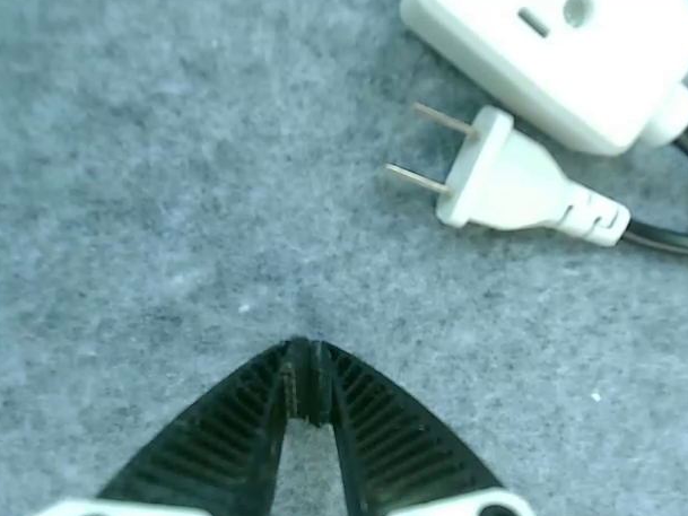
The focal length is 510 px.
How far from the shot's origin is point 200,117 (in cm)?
10.7

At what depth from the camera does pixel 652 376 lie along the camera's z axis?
0.12 m

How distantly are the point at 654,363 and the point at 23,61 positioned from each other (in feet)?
0.51

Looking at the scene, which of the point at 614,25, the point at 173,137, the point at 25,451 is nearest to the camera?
the point at 614,25

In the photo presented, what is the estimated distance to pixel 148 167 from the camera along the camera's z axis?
0.11 meters

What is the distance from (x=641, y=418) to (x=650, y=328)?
2.4 centimetres

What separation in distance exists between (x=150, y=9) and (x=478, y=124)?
69 millimetres

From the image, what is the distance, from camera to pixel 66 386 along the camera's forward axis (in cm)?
12.3

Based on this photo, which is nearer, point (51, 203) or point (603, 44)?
point (603, 44)

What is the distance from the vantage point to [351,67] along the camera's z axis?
0.345 ft

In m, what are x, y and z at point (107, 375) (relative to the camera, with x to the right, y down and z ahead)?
(-0.056, 0.028, 0.122)

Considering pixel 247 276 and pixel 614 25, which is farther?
pixel 247 276

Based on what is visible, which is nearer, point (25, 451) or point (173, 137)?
point (173, 137)

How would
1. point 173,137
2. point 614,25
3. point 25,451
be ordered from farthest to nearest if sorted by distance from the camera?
point 25,451
point 173,137
point 614,25

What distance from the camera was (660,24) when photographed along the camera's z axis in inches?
3.41

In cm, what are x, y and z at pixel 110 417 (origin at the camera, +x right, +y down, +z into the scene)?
(-5.7, 3.9, 12.5)

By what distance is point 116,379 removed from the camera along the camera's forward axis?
12.3 cm

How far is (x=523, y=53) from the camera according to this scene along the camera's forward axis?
8.6cm

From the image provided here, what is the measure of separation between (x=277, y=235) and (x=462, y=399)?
6.0 cm

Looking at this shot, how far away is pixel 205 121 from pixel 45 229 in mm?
43

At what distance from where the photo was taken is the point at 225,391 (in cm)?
10.0

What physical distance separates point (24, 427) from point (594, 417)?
0.14m

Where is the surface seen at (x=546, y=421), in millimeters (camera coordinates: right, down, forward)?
(50, 41, 126)
